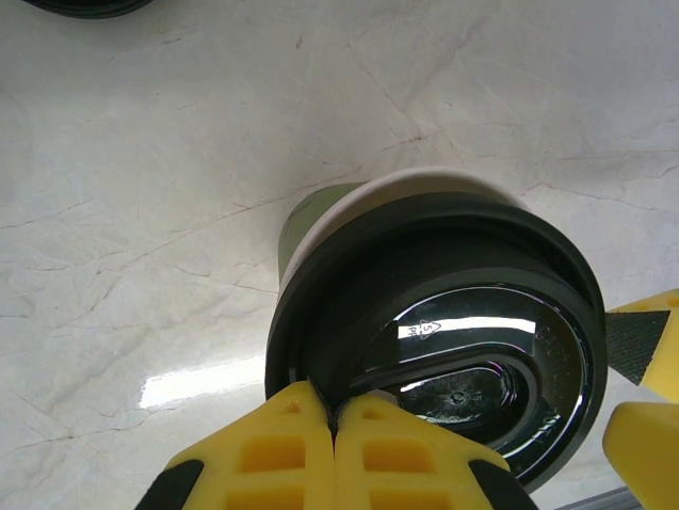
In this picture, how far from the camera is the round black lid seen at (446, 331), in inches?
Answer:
Roughly 3.4 inches
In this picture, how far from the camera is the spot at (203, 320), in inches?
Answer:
Roughly 8.4 inches
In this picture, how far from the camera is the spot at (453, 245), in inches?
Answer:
Roughly 3.5 inches
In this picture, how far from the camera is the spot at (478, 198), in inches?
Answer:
Roughly 3.7 inches
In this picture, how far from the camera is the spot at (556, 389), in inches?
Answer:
Roughly 3.9 inches
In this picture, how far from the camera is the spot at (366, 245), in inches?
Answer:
Roughly 3.6 inches
